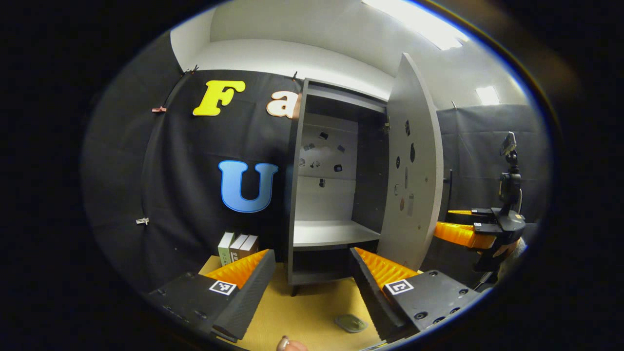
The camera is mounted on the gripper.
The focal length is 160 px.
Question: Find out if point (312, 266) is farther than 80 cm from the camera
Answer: No

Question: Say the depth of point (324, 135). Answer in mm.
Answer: ~817 mm

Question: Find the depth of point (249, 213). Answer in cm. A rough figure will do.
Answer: ~81 cm

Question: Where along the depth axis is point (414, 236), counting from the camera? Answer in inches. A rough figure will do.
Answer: ~15 in

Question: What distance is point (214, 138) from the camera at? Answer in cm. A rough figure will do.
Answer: ~74 cm

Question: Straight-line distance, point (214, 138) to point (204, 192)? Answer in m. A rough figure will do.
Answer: ~0.35 m

